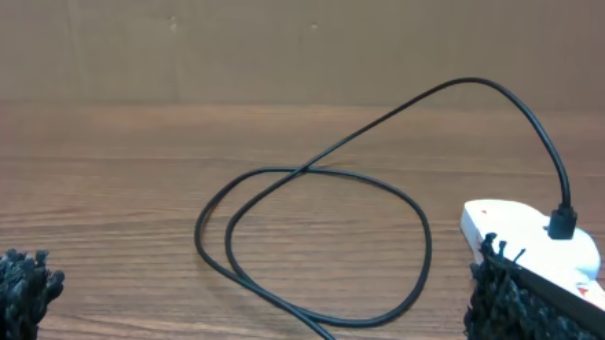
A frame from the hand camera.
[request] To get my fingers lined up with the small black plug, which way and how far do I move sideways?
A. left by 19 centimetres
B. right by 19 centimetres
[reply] B. right by 19 centimetres
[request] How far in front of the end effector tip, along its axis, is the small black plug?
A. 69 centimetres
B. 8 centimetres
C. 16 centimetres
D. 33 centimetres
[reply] C. 16 centimetres
